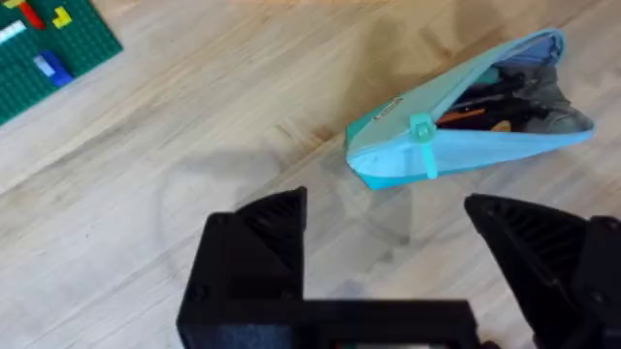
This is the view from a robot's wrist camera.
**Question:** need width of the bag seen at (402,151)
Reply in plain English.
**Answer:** Width-wise, the bag seen at (402,151) comes in at 100 millimeters.

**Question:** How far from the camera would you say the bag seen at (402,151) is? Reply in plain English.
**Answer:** Looking through the camera, the bag seen at (402,151) is about 318 millimeters away.

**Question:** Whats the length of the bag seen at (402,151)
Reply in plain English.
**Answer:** Taking its longest dimension, the bag seen at (402,151) measures about 233 millimeters.

